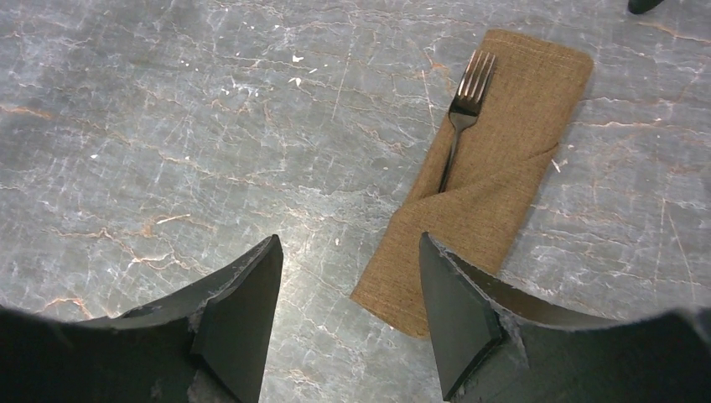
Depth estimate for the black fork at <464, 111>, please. 28.8 centimetres
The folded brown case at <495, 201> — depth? 26.2 centimetres
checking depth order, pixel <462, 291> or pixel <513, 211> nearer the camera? pixel <462, 291>
